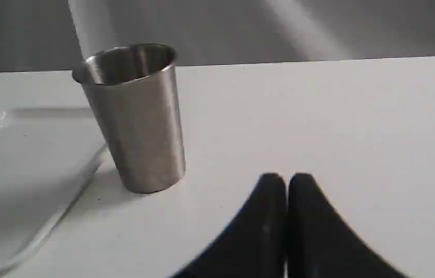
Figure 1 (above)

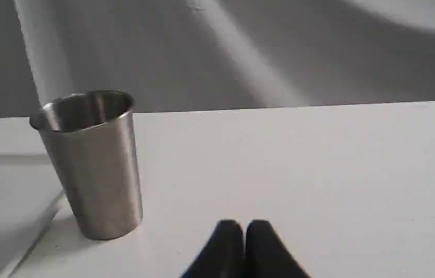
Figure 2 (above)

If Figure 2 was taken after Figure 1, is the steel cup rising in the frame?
No
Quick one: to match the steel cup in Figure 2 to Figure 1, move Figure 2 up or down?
Up
